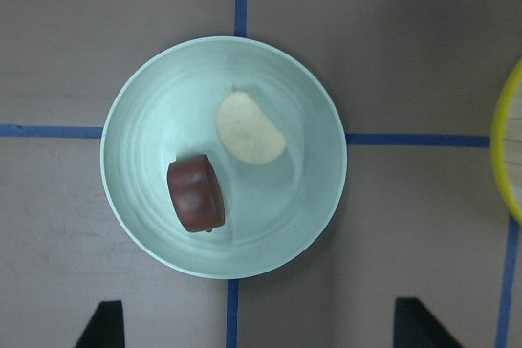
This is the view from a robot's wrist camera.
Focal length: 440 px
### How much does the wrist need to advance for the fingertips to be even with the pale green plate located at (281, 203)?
22.5cm

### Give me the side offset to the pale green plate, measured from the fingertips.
right: 4.0cm

